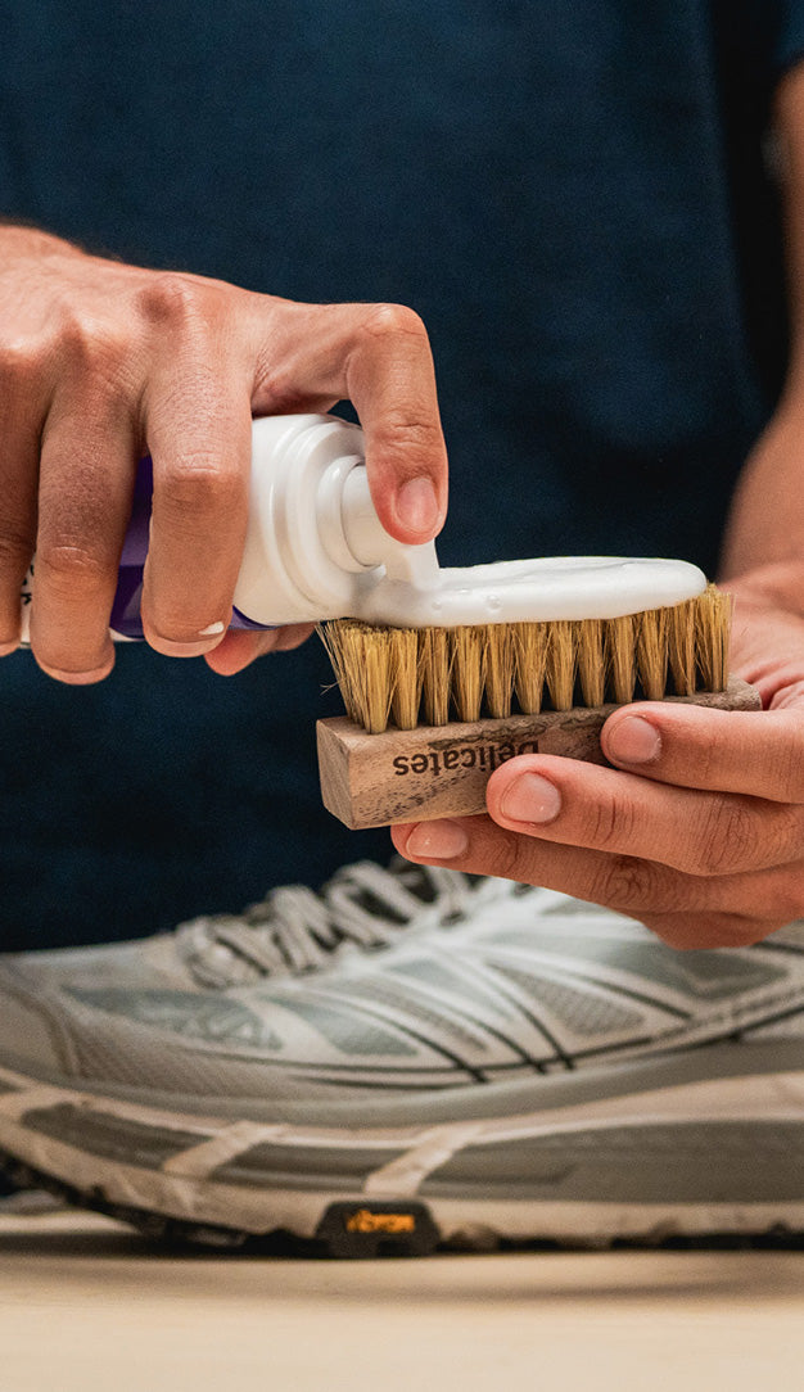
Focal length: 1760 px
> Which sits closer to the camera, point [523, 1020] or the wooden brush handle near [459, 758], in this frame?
Closer: the wooden brush handle near [459, 758]
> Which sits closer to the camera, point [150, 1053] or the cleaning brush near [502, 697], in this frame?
Closer: the cleaning brush near [502, 697]
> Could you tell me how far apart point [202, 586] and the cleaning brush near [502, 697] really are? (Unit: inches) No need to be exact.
The distance is about 3 in.
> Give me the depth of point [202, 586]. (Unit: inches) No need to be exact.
Maybe 17 in.
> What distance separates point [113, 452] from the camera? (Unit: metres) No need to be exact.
Looks like 0.44 m.
